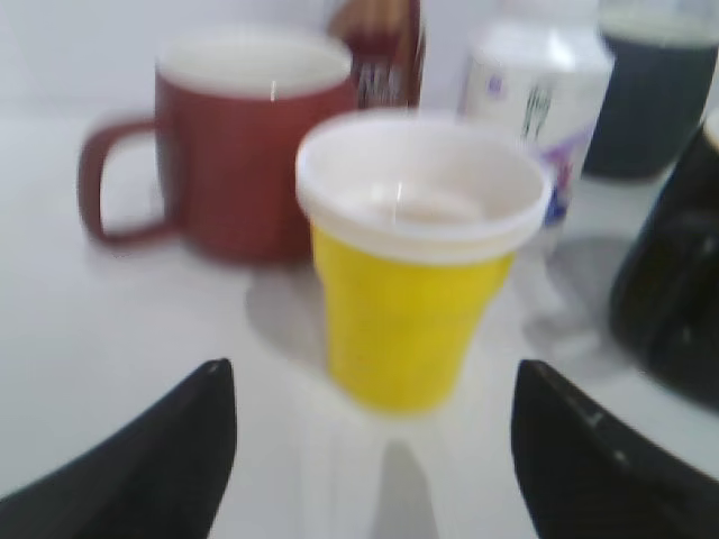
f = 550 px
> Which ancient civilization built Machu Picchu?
Machu Picchu was built by the Inca civilization.
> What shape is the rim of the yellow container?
Round, like a ring
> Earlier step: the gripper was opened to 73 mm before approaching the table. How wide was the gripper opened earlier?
73 mm
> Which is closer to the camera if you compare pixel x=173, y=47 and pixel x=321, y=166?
pixel x=321, y=166
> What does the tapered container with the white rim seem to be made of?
It seems to be made of plastic.
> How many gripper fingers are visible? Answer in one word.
Two
